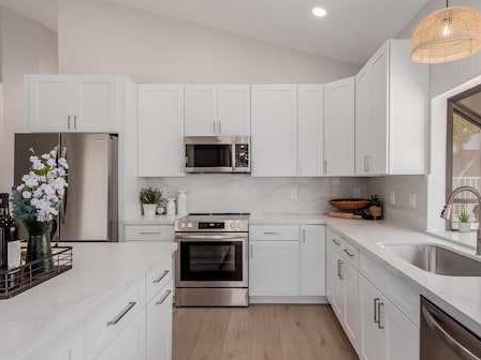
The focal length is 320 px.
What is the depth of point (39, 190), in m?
1.239
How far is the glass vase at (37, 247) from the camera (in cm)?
129.4
